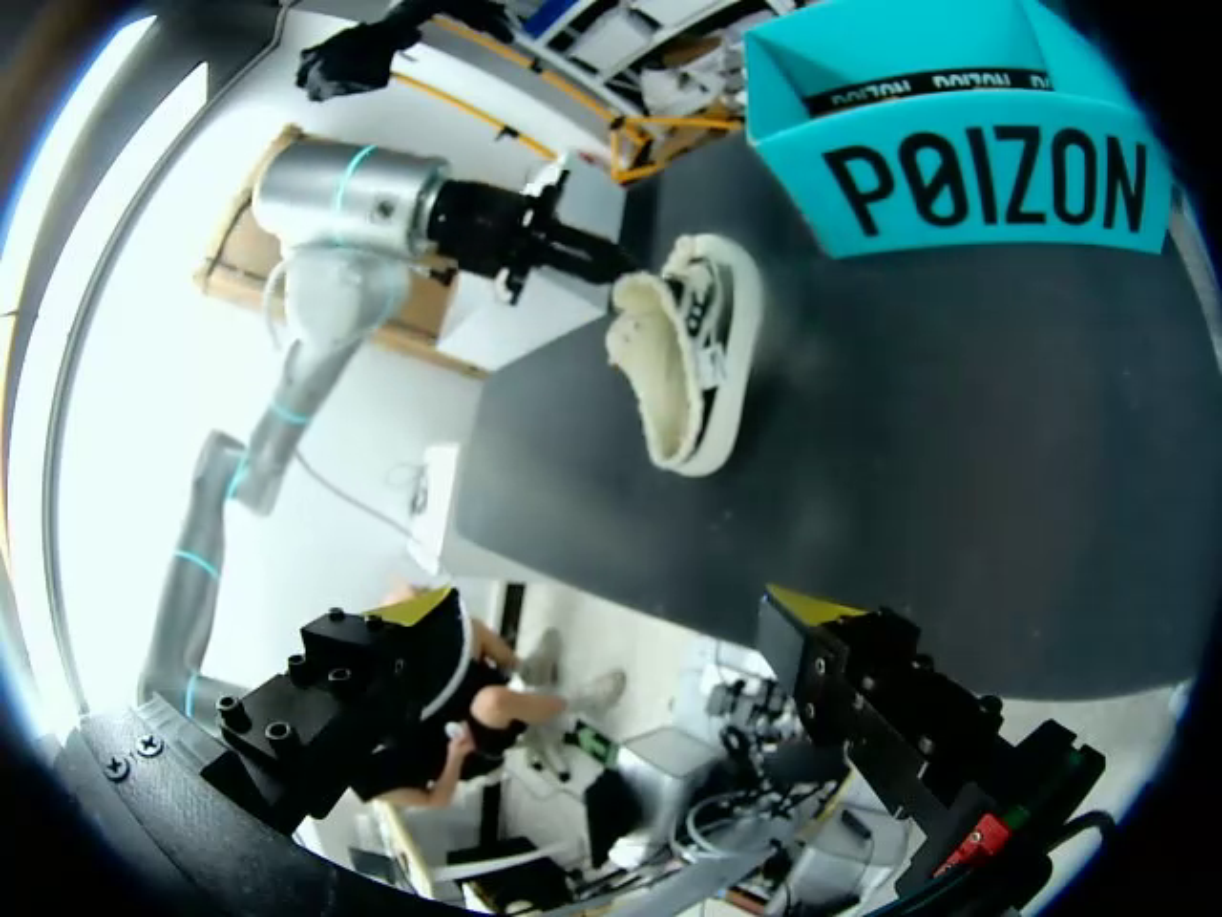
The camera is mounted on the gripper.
Relative to the teal shoebox, the shoe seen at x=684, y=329 is on the left in the image.
In this shot, the vertical image direction of the shoe with respect to the teal shoebox is down.
